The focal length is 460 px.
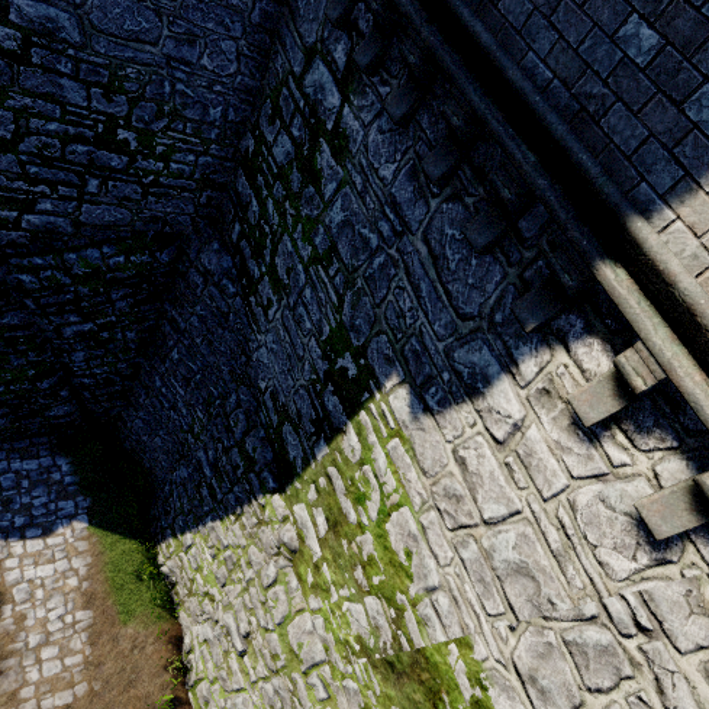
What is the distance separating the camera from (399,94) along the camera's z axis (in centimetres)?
556

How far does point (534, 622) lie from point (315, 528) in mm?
4383

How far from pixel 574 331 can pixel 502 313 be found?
0.80m

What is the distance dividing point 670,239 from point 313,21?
6.39 meters

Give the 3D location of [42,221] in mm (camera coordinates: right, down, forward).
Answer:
(-5772, -2430, 9365)

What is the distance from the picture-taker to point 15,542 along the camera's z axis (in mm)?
11189

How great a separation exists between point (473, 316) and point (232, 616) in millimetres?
8697

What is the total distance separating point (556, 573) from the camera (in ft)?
13.9

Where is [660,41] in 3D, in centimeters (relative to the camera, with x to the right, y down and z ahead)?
(197, -199, 302)

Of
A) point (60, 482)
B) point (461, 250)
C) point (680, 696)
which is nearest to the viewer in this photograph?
point (680, 696)

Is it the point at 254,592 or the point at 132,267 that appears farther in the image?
the point at 132,267

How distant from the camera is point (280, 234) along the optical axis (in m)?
8.40

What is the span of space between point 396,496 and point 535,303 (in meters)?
3.29

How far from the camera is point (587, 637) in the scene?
3.97 metres

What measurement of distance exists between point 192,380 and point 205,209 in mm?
3859

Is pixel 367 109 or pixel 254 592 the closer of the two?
pixel 367 109

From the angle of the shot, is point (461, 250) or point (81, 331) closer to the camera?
point (461, 250)

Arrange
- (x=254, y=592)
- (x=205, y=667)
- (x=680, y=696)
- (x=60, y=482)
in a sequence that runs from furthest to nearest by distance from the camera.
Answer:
(x=60, y=482) > (x=205, y=667) > (x=254, y=592) > (x=680, y=696)

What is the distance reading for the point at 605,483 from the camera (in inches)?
151

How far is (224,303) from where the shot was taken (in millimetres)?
10149

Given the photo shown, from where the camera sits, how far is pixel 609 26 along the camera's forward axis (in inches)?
129

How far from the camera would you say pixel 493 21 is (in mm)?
4063

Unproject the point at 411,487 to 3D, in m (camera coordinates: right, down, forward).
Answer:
(0.75, 1.76, 5.90)
